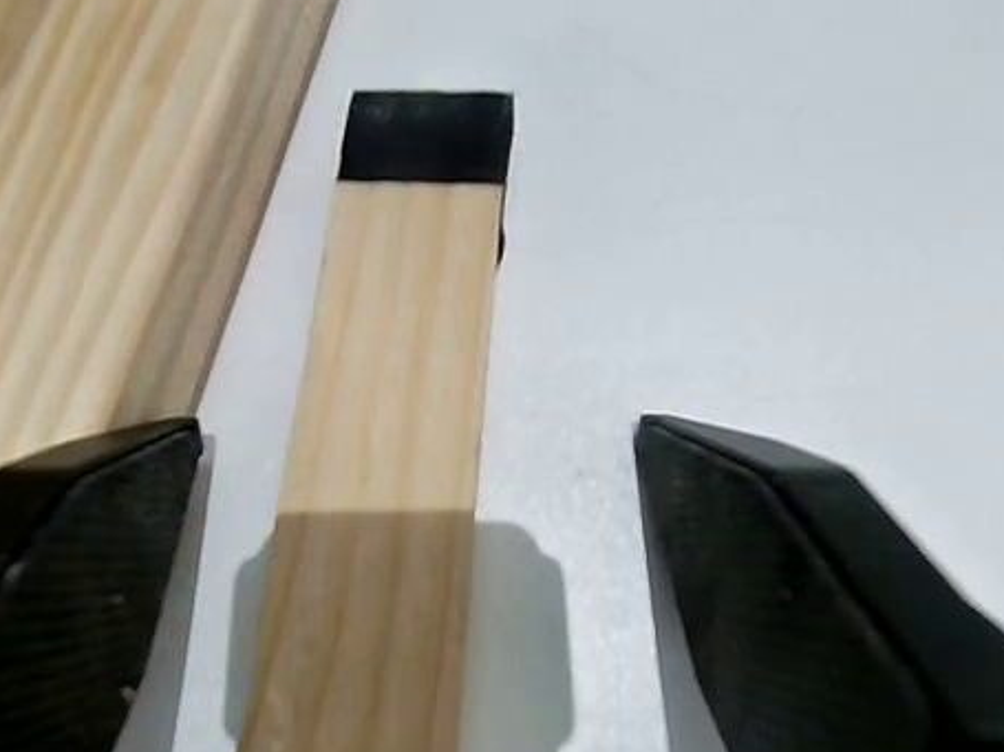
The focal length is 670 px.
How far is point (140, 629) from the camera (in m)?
0.084
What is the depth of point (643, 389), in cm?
10.1
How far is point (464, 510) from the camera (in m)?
0.090
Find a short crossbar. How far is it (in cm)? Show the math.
Position in the image: (387, 353)
Opposite edges: (283, 479), (476, 498)
Span in the image = √((476 - 283)² + (498 - 479)²) = 194 px
Physical span ≈ 2.7 cm
Depth = focal length × physical span / span in the image = 670 × 2.7 / 194 = 9.3 cm
